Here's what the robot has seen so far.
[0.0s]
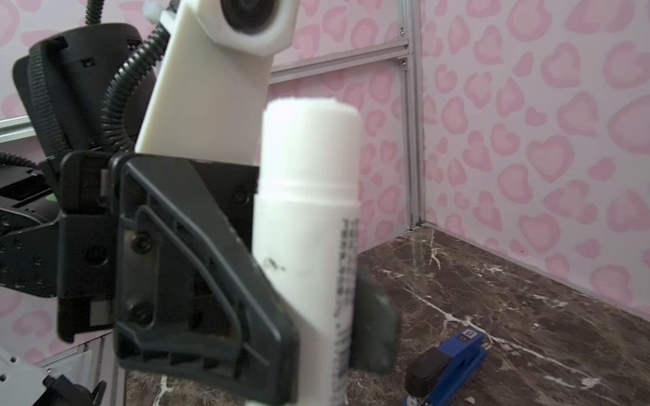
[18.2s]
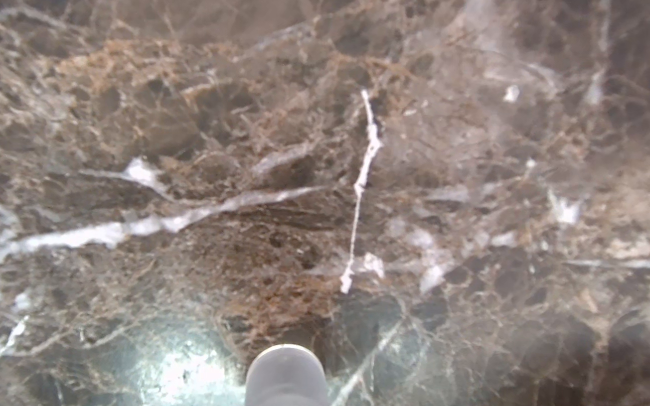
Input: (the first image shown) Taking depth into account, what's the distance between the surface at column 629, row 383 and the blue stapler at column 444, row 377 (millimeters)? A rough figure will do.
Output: 211
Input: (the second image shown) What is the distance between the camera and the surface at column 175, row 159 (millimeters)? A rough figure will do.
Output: 88
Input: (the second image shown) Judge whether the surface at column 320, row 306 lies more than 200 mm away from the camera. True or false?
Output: False
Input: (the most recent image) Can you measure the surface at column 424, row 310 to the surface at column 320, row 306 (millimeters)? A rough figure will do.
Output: 33
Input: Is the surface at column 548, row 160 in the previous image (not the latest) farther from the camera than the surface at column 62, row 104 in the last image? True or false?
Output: True
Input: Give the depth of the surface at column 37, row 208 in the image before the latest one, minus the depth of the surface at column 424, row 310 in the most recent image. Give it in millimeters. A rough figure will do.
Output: 76
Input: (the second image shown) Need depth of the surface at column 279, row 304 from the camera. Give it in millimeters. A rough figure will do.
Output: 101
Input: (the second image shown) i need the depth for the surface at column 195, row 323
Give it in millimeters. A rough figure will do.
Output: 98
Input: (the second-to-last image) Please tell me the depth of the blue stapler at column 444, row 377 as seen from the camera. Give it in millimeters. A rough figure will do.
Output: 425
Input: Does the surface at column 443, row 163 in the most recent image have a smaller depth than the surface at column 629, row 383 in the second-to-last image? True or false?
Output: True
